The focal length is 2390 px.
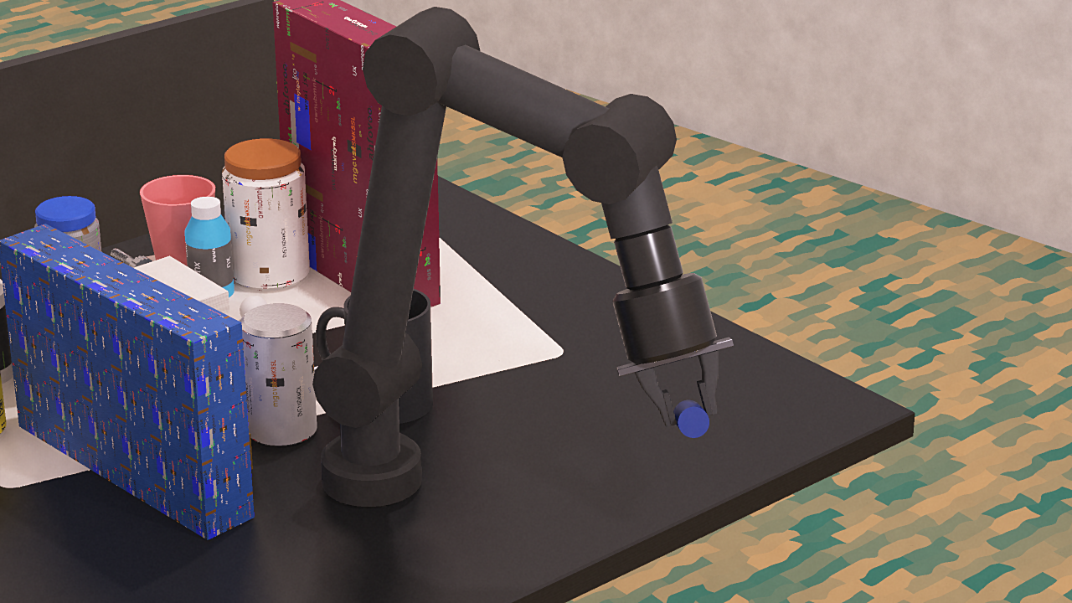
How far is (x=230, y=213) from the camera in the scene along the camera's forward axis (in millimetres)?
2496

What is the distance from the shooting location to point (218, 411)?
6.710ft

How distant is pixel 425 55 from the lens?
6.260ft

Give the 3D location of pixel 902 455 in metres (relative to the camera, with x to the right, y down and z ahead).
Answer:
(0.585, 0.245, 3.818)

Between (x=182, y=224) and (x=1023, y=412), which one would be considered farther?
(x=1023, y=412)

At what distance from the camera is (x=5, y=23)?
5625 mm

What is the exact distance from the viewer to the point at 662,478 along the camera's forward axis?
217.9cm

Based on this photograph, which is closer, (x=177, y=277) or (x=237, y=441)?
(x=237, y=441)

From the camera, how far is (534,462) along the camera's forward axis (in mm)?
2205

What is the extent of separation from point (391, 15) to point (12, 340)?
3.40 meters

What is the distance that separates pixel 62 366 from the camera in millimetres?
2169

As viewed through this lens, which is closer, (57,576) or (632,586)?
(57,576)

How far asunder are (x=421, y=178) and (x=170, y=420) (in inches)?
12.21

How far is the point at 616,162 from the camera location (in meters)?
1.93

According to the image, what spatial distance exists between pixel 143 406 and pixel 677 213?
8.695 ft

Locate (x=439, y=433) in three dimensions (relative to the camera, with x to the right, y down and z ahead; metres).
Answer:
(-0.091, 0.124, 2.254)

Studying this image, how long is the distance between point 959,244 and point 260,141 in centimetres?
228.3
